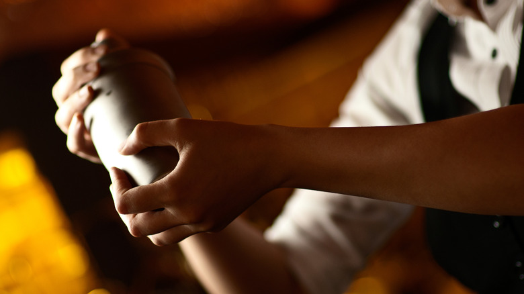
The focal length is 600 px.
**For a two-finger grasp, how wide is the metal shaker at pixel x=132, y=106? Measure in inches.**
3.7 in.

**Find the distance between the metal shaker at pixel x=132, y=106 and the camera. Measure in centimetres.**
54.4 cm.

